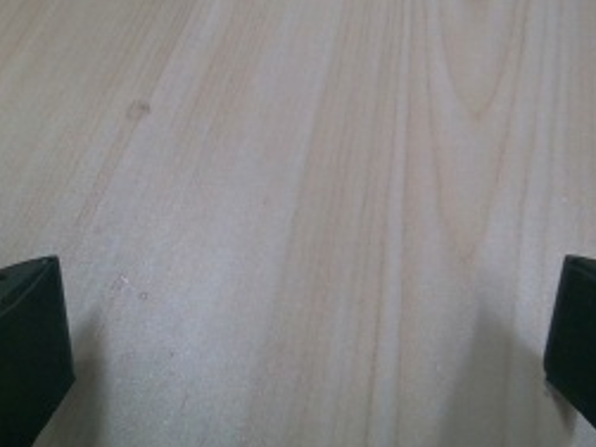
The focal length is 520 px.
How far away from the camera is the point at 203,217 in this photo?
0.363 feet

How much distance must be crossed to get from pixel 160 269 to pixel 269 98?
0.05 meters

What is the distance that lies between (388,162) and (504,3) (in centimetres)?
6.9

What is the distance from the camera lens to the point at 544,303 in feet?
0.35

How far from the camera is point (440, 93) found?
5.28 inches

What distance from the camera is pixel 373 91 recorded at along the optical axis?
0.13 metres

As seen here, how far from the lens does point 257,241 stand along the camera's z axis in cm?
10.9

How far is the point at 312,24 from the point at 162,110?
0.162 ft

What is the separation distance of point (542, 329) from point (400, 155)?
0.157ft

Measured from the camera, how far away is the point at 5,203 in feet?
0.35

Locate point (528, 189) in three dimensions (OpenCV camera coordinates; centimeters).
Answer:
(5.2, -0.8, 12.2)

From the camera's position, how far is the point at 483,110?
0.435 feet

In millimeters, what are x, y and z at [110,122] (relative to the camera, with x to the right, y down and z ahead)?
(-46, -24, 122)

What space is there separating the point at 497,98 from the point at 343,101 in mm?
39

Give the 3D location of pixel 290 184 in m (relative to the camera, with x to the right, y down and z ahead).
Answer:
(-0.002, -0.009, 0.117)

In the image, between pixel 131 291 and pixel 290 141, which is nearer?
pixel 131 291

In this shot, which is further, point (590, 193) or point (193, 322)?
point (590, 193)

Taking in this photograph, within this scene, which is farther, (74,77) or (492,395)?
(74,77)

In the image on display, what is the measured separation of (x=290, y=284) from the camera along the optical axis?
0.10 metres

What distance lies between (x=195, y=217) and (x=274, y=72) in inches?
1.85

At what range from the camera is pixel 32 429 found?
0.07m
